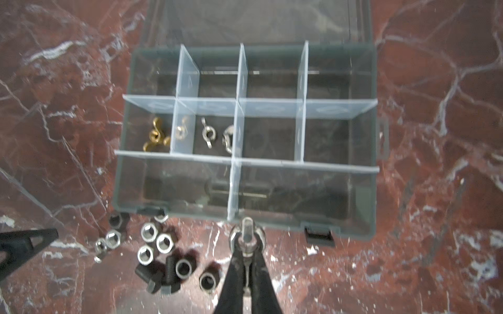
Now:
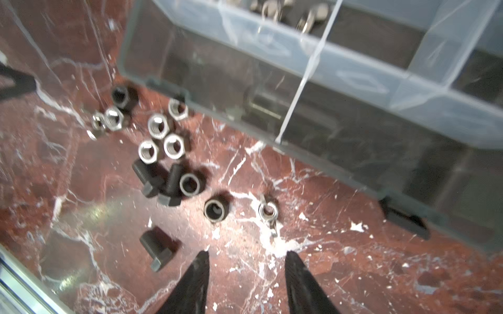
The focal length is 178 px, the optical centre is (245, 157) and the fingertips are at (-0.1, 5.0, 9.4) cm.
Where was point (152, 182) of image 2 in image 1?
[153, 278]
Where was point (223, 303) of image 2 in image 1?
out of view
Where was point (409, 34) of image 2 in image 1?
[289, 121]
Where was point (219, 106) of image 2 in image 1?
[190, 201]
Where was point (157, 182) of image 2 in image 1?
[157, 277]
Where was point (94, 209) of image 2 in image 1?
out of view
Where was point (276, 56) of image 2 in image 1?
[216, 162]
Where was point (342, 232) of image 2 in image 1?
[303, 259]
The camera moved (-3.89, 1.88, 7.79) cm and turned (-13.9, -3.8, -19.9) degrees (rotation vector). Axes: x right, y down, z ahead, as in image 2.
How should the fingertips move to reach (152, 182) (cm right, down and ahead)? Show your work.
In image 1: (153, 278)
Lens distortion: small
With the camera's turn undone = (153, 278) rotated by (13.9, 3.8, 19.9) degrees = (152, 191)
Disparity in y = 191 − 182 = 9 px, too small to triangulate
Estimated depth ≈ 18.4 cm
Right of the camera ≈ -9.6 cm
Down from the camera ≈ 2.4 cm
Offset = (right, down, depth) − fingertips = (-9.6, 2.4, 18.4) − (-0.1, 5.0, 9.4) = (-9.5, -2.6, 9.0) cm
Would closing now pinch that exact spot? no
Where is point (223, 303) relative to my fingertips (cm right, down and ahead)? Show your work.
In image 1: out of view, so can't triangulate
Estimated depth ≈ 20.2 cm
Right of the camera ≈ -2.5 cm
Down from the camera ≈ 15.6 cm
Offset = (right, down, depth) − fingertips = (-2.5, 15.6, 20.2) − (-0.1, 5.0, 9.4) = (-2.4, 10.6, 10.8) cm
Would closing now pinch that exact spot? no
